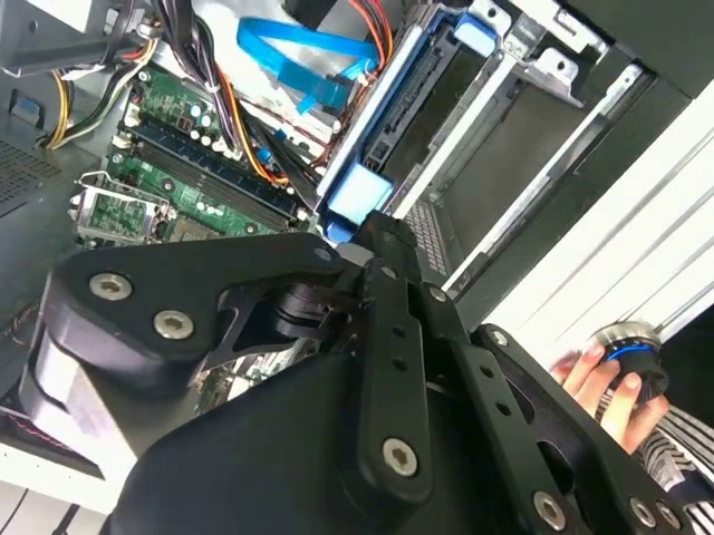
If I'm looking through this camera, how far away is the disk at <357, 195>? Measure in centimeters.
~21.1 cm
quick q: the surface at <601, 317> farther from cam than the surface at <488, 65>?
yes
Estimate depth: the surface at <544, 486>. Measure in centimeters.
~7.3 cm
Need depth of the surface at <441, 208> from the camera. Measure in centimeters.
~35.1 cm
